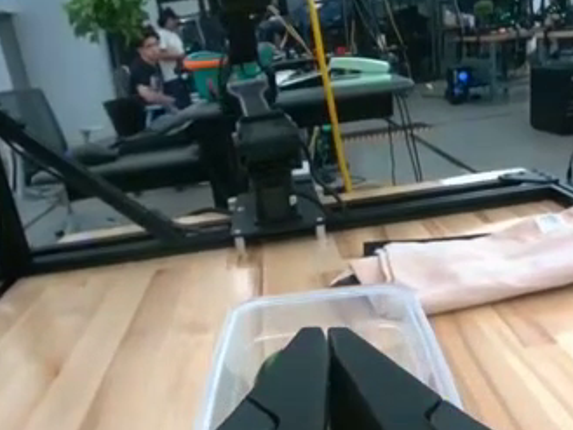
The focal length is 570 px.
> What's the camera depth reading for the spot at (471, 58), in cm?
Its depth is about 525.3 centimeters.
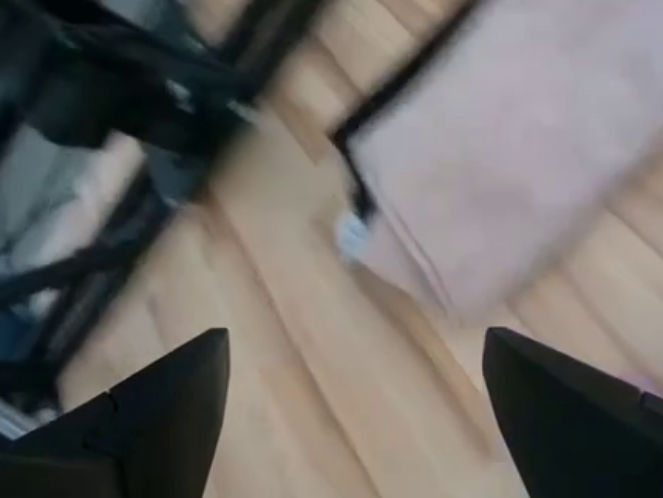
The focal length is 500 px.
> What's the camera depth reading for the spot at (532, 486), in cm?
Its depth is about 8.9 centimeters.
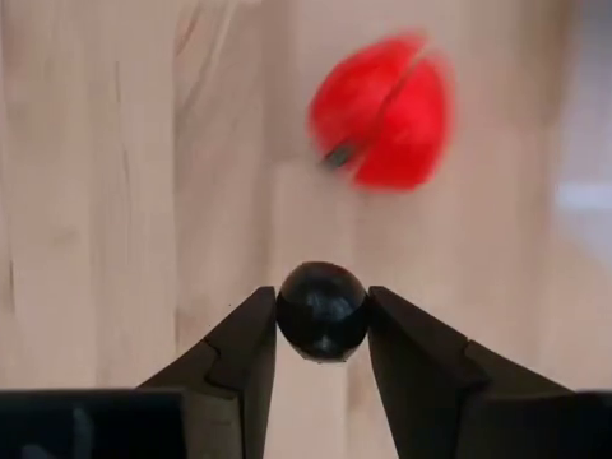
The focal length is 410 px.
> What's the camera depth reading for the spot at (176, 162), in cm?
Its depth is about 19.9 centimeters.
